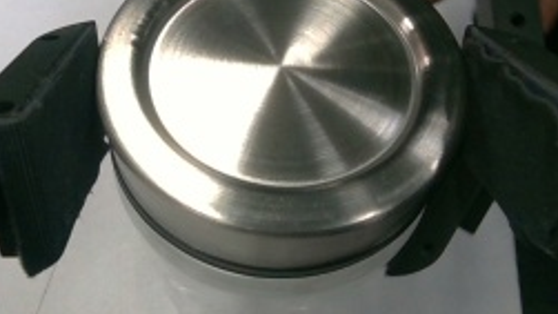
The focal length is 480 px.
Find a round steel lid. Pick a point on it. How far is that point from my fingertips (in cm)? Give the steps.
Where the fingertips would meet: at (270, 79), depth ≈ 10.8 cm
Round steel lid: at (283, 81), depth ≈ 9.0 cm
Forward = object depth - fingertip depth = 9.0 - 10.8 = -1.8 cm
Right of the fingertips ≈ 0.2 cm
Down from the fingertips ≈ 0.1 cm
Distance = √(forward² + right² + down²) = √((-1.8)² + 0.2² + 0.1²) = 1.8 cm
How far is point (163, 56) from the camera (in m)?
0.09
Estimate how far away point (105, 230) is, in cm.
21.6
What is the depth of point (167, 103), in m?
0.09
